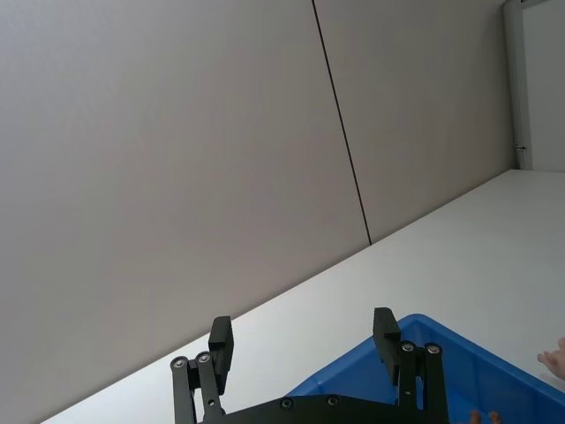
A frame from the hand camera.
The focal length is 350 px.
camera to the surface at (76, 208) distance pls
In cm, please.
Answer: around 44.1 cm
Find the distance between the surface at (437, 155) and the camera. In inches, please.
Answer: around 27.7 in
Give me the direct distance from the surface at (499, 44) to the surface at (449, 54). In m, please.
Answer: around 0.143 m
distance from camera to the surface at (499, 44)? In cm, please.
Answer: around 72.1 cm
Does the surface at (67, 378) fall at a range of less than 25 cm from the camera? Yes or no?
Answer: no
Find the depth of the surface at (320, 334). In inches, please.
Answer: around 18.4 in
